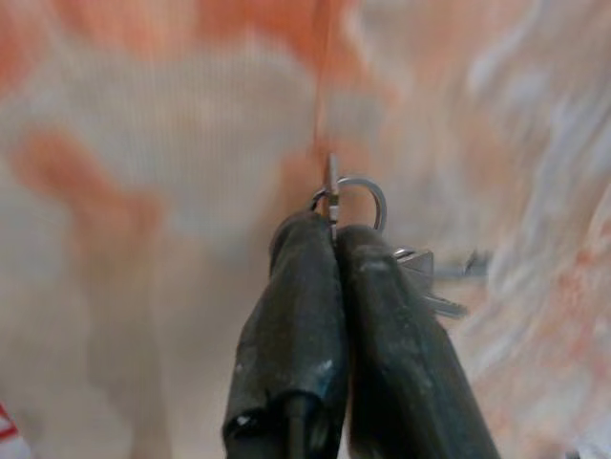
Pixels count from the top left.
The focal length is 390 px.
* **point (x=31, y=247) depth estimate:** 0.09 m.
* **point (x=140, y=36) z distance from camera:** 0.08 m.
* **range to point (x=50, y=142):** 0.08 m.
